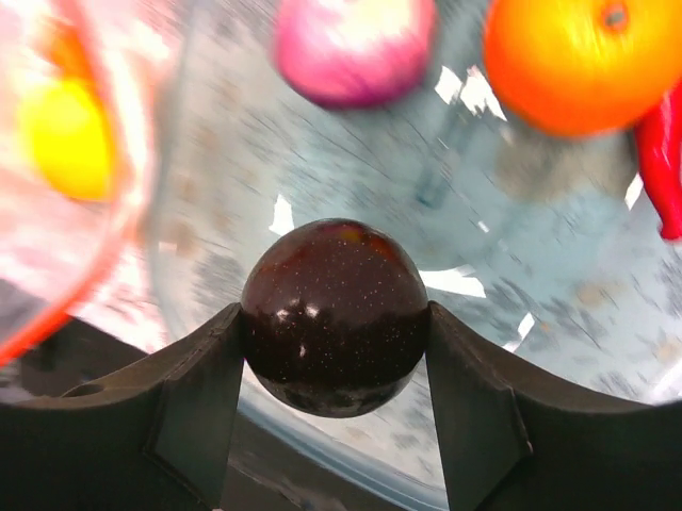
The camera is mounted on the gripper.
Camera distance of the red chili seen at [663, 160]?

0.176 metres

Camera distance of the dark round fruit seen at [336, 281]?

0.120 metres

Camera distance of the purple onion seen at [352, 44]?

0.175 metres

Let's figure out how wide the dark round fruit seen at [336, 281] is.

0.058 metres

